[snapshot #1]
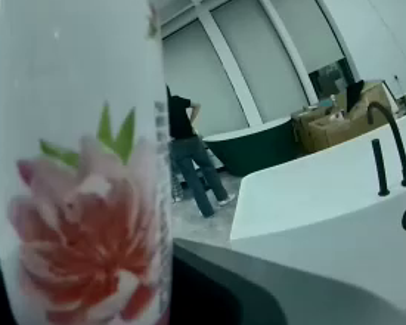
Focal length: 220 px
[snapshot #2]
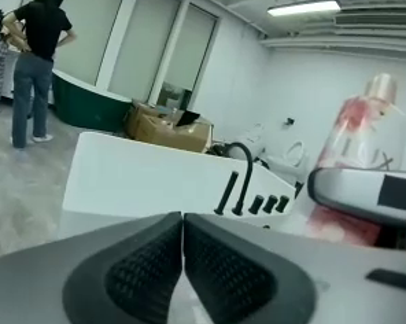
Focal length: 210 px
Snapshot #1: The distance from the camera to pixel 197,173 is 8 ft.
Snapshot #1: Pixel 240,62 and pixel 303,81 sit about 3 ft from each other.
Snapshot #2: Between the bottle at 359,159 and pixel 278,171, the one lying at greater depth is pixel 278,171.
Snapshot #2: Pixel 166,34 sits 11 ft from the camera.
